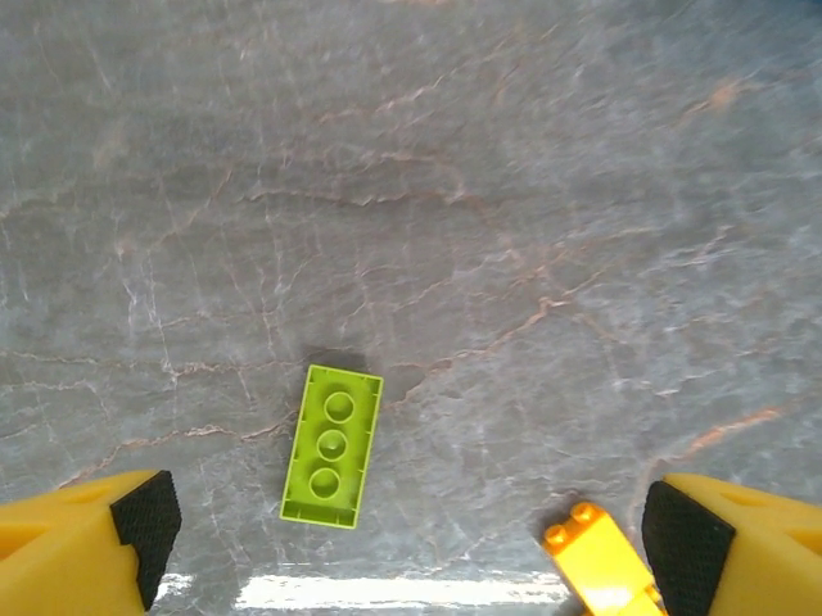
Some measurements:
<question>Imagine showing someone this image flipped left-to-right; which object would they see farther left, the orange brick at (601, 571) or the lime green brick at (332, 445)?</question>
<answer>the orange brick</answer>
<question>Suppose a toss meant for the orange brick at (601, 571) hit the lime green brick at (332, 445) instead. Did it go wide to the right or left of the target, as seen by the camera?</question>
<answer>left</answer>
